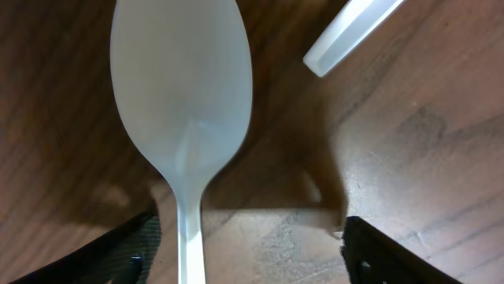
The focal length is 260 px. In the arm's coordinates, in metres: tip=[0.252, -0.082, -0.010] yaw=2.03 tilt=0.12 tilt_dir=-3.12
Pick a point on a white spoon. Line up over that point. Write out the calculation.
White spoon: pixel (181, 54)
Where the gripper would land: (248, 225)
Gap right in the image ≈ -0.021 m
Gap up in the image ≈ 0.064 m
Image right, in the arm's axes = (cos(yaw), sin(yaw)) = (cos(2.03), sin(2.03)) = (-0.443, 0.896)
Image up, in the arm's axes = (-sin(yaw), cos(yaw)) = (-0.896, -0.443)
Move = gap right × image right + gap up × image up = -0.021 × (-0.443, 0.896) + 0.064 × (-0.896, -0.443) = (-0.048, -0.047) m
New position = tip + move = (0.252, -0.082) + (-0.048, -0.047) = (0.204, -0.129) m
Length of the move = √((-0.048)² + (-0.047)²) = 0.067 m
Lined up to begin with (within 0.02 m)? 0.067 ≥ 0.02, so no
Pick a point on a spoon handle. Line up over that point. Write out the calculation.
Spoon handle: pixel (191, 260)
Where the gripper would land: (248, 225)
Gap right in the image ≈ -0.024 m
Gap up in the image ≈ -0.016 m
Image right, in the arm's axes = (cos(yaw), sin(yaw)) = (cos(2.03), sin(2.03)) = (-0.443, 0.896)
Image up, in the arm's axes = (-sin(yaw), cos(yaw)) = (-0.896, -0.443)
Move = gap right × image right + gap up × image up = -0.024 × (-0.443, 0.896) + (-0.016) × (-0.896, -0.443) = (0.025, -0.014) m
New position = tip + move = (0.252, -0.082) + (0.025, -0.014) = (0.277, -0.096) m
Length of the move = √(0.025² + (-0.014)²) = 0.029 m
Lined up to begin with (within 0.02 m)? 0.029 ≥ 0.02, so no
